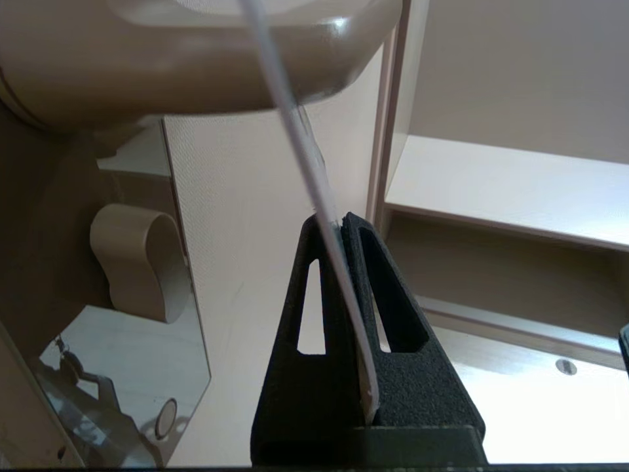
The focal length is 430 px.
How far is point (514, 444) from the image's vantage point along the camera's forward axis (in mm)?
1061

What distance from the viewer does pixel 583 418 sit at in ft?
3.593

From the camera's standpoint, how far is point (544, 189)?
4.154 feet

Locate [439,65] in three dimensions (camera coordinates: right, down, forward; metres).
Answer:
(0.403, -0.549, 1.378)

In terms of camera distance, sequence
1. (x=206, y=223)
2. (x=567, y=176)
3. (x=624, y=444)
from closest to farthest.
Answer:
(x=206, y=223) < (x=624, y=444) < (x=567, y=176)

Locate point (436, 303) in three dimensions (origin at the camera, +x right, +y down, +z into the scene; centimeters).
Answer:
(39.4, 22.0, 138.0)

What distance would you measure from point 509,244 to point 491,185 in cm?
43.2

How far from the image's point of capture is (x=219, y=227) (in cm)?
30.4

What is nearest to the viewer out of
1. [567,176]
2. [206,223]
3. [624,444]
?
[206,223]

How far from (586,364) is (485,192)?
0.569m

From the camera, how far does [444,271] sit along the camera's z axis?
1511 millimetres

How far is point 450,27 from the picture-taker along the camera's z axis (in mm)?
1305

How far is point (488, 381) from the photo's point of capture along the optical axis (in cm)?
120.2

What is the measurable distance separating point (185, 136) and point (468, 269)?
143.3 cm

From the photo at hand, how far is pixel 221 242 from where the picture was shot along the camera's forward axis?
1.023 feet

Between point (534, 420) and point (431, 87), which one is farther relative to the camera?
point (431, 87)

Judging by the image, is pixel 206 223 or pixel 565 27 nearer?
pixel 206 223

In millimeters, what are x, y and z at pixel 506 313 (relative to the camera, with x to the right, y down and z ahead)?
(611, 247, 1353)

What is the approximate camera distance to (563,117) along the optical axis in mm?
1348

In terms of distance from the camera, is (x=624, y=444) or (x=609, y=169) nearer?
(x=624, y=444)

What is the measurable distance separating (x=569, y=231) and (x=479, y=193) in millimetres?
255

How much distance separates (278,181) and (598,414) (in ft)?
3.818

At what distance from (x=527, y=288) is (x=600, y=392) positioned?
0.386m
